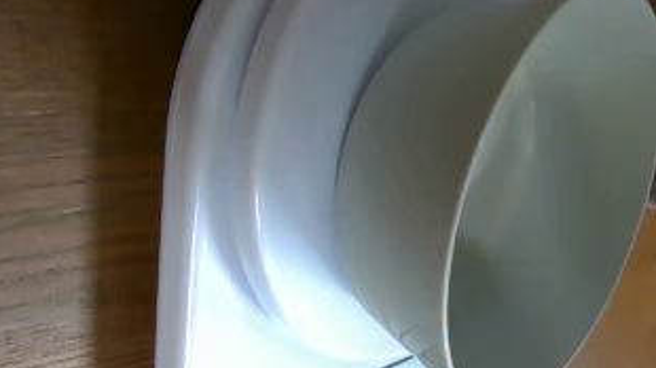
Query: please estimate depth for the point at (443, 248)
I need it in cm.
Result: about 13.9 cm
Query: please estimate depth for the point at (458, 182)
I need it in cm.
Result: about 13.8 cm
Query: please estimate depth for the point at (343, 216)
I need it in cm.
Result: about 17.3 cm
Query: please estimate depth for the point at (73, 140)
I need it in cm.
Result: about 17.4 cm
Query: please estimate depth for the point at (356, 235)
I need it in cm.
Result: about 16.8 cm
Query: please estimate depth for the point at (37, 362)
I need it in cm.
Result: about 18.0 cm
